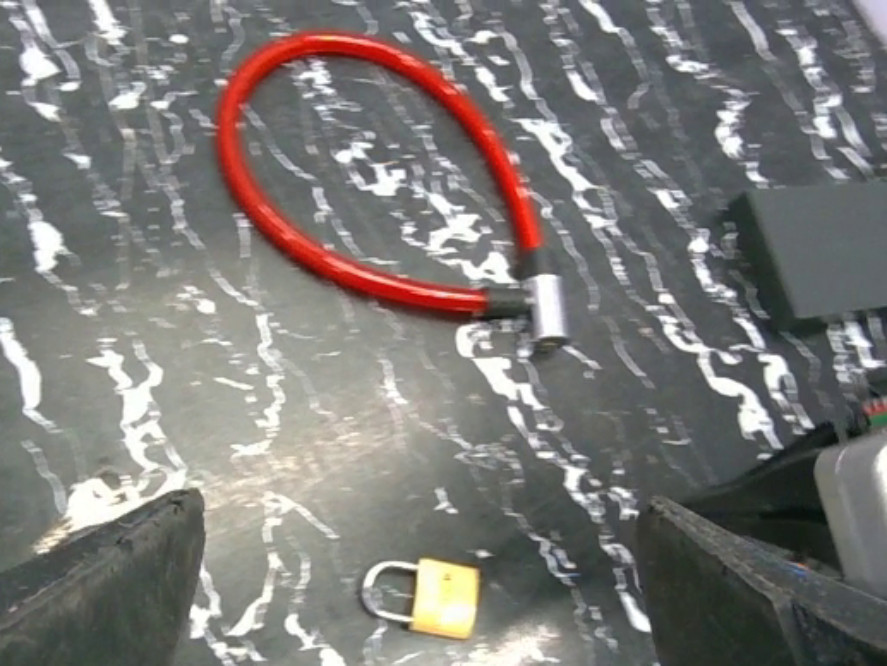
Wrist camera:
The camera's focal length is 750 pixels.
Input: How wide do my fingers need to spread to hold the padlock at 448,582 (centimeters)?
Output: 3.5 cm
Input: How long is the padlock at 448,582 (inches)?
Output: It measures roughly 2.3 in.
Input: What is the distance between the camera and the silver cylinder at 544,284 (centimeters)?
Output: Its depth is about 43.8 cm.
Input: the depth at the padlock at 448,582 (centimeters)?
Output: It's 37.7 cm away.
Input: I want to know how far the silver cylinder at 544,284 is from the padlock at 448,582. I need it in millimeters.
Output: They're about 183 mm apart.
